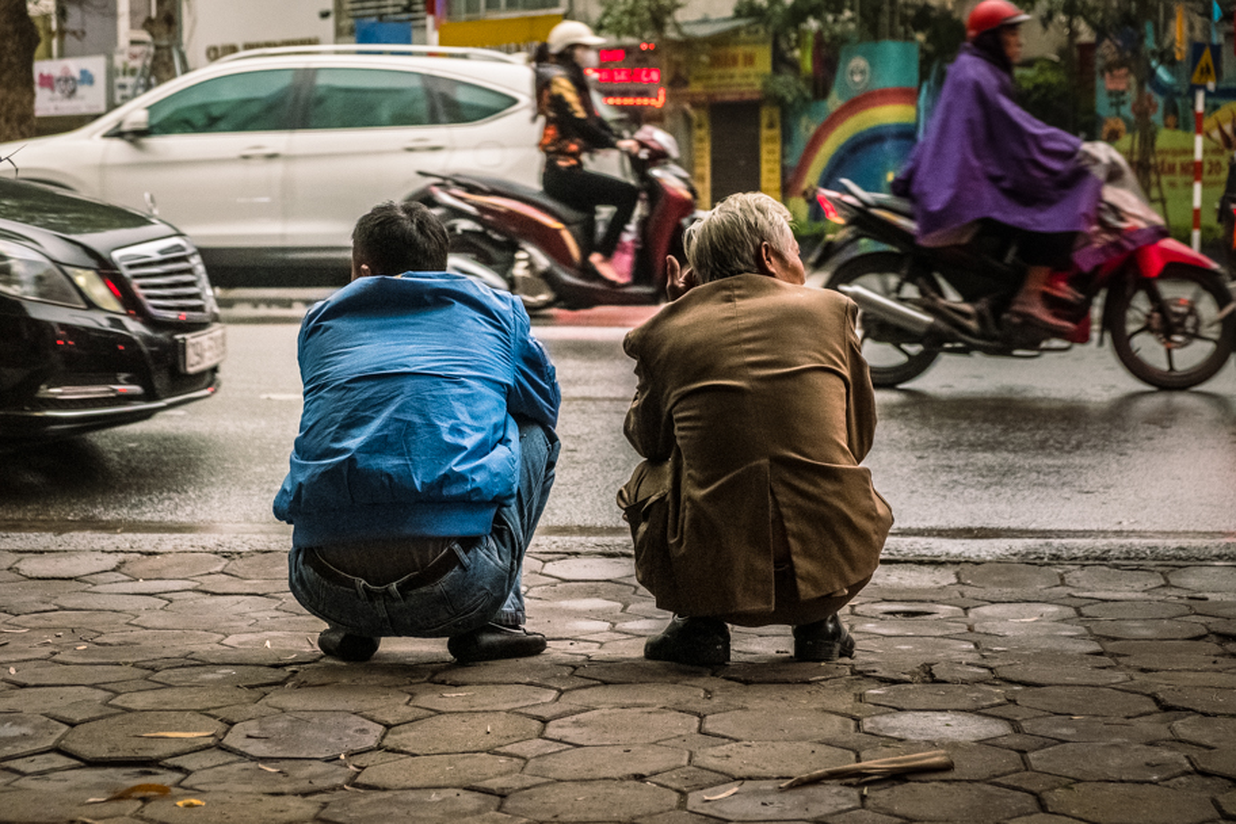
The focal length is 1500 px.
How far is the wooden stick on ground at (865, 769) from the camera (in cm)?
270.5
